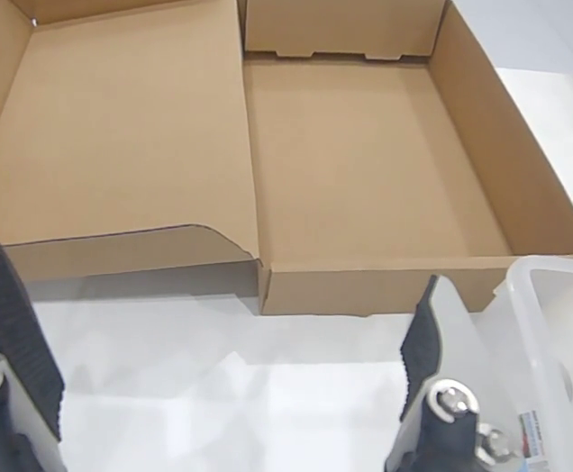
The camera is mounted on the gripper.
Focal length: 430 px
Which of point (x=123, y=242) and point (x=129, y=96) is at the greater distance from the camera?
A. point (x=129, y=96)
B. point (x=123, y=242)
A
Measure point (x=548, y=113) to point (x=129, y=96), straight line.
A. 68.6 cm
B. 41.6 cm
B
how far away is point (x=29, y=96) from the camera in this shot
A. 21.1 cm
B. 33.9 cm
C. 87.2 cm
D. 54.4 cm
B
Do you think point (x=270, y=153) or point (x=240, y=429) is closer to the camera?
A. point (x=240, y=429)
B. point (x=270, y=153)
A
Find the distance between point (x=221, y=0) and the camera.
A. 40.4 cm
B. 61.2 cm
A
